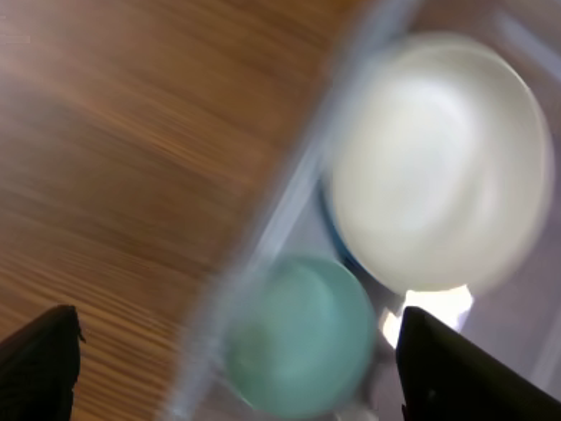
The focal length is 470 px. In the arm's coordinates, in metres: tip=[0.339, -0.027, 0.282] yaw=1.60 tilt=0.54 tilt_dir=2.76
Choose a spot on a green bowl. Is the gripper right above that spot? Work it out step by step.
Green bowl: pixel (303, 335)
Going straight down, the gripper lands at: (157, 217)
Gap right in the image ≈ 0.127 m
Gap up in the image ≈ -0.105 m
Image right, in the arm's axes = (cos(yaw), sin(yaw)) = (cos(1.60), sin(1.60)) = (-0.029, 1.000)
Image up, in the arm's axes = (-sin(yaw), cos(yaw)) = (-1.000, -0.029)
Move = gap right × image right + gap up × image up = 0.127 × (-0.029, 1.000) + (-0.105) × (-1.000, -0.029) = (0.101, 0.130) m
Target = tip + move = (0.339, -0.027) + (0.101, 0.130) = (0.440, 0.103) m
Length of the move = √(0.101² + 0.130²) = 0.165 m
Lined up (within 0.02 m)? 0.165 ≥ 0.02, so no
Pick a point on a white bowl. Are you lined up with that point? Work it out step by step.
White bowl: pixel (439, 186)
Going straight down, the gripper lands at: (157, 217)
Gap right in the image ≈ 0.245 m
Gap up in the image ≈ 0.027 m
Image right, in the arm's axes = (cos(yaw), sin(yaw)) = (cos(1.60), sin(1.60)) = (-0.029, 1.000)
Image up, in the arm's axes = (-sin(yaw), cos(yaw)) = (-1.000, -0.029)
Move = gap right × image right + gap up × image up = 0.245 × (-0.029, 1.000) + 0.027 × (-1.000, -0.029) = (-0.034, 0.244) m
Target = tip + move = (0.339, -0.027) + (-0.034, 0.244) = (0.305, 0.217) m
Length of the move = √((-0.034)² + 0.244²) = 0.246 m
Lined up (within 0.02 m)? 0.246 ≥ 0.02, so no
